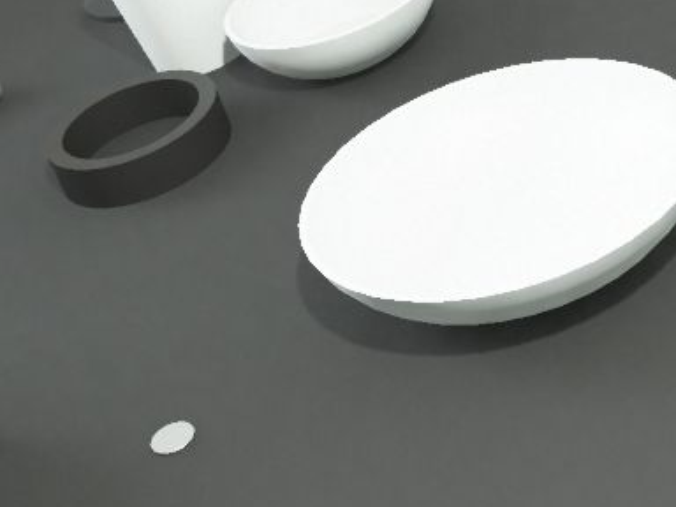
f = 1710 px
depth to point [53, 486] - 69 cm.
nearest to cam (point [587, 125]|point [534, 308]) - Point [534, 308].
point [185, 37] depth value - 95 cm.
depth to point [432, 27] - 93 cm.
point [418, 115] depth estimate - 77 cm.
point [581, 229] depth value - 72 cm.
